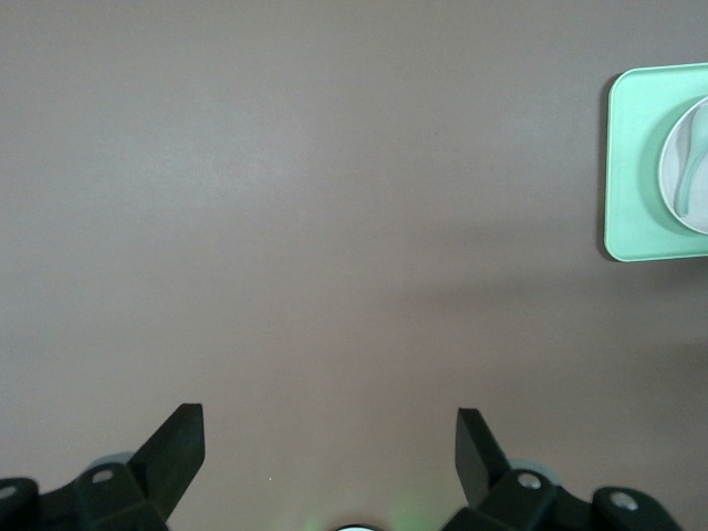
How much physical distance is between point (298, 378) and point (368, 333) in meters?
0.13

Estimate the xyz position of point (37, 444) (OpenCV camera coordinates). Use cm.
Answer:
(-51.3, 27.8, 68.0)

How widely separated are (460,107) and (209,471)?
0.68m

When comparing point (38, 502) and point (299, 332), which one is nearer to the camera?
point (38, 502)

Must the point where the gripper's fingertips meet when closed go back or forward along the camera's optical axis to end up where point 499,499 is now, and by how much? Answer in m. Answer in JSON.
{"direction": "back", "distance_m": 0.066}

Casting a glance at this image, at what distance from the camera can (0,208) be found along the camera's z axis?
0.61 meters

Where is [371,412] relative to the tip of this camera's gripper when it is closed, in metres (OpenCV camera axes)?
(0.032, 0.161, 0.510)

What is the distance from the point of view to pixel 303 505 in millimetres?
704

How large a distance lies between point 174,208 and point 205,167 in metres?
0.07

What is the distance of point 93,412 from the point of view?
67.1cm

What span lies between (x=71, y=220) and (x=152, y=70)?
0.24 metres

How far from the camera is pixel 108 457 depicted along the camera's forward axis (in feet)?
2.21

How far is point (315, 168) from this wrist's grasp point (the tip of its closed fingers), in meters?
0.49

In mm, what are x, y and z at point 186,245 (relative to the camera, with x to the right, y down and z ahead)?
(-250, -37, 624)

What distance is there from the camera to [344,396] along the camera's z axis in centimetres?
67.0

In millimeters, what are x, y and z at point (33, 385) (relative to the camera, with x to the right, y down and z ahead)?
(-504, 180, 662)

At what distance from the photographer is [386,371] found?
0.66 metres

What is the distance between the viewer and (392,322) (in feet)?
2.13

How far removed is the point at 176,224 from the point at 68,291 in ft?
0.65

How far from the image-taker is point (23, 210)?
613mm

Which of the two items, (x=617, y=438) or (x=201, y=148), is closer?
(x=201, y=148)

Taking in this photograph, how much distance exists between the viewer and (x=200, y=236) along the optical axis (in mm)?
622

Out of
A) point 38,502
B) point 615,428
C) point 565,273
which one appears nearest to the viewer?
point 38,502

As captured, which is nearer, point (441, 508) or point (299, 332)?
point (299, 332)

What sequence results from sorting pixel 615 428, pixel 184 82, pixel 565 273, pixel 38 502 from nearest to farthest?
pixel 38 502 → pixel 184 82 → pixel 565 273 → pixel 615 428

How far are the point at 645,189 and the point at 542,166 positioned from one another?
0.15m

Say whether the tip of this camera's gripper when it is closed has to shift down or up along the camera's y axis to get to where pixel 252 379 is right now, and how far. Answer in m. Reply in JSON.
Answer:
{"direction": "down", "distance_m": 0.108}
